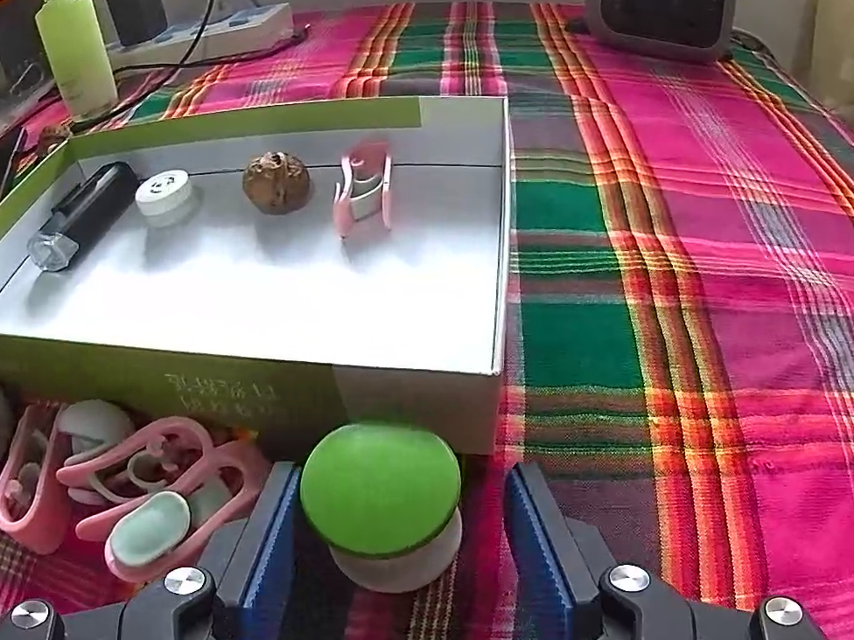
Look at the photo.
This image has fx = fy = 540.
Which way the green-sided open box seen at (195, 381) moves to reach the green-topped mushroom toy seen at (383, 512), left or right in the image: right.
The vertical direction in the picture that takes the green-sided open box seen at (195, 381) to the green-topped mushroom toy seen at (383, 512) is down.
